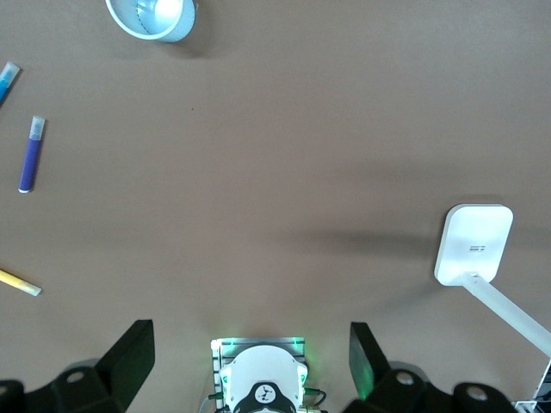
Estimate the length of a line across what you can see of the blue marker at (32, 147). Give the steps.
Actual span ≈ 12.9 cm
Opposite edges: (24, 192), (39, 117)
Apparent span = √((39 − 24)² + (192 − 117)²) = 76 px
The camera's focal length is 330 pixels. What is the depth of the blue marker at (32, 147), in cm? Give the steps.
Depth = focal length × actual span / apparent span = 330 × 12.9 / 76 = 56.0 cm
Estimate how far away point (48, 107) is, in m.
0.52
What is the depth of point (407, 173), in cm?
58.2
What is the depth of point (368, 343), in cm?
12.7
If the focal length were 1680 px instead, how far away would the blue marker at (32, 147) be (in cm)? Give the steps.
Depth = focal length × actual span / apparent span = 1680 × 12.9 / 76 = 285.2 cm
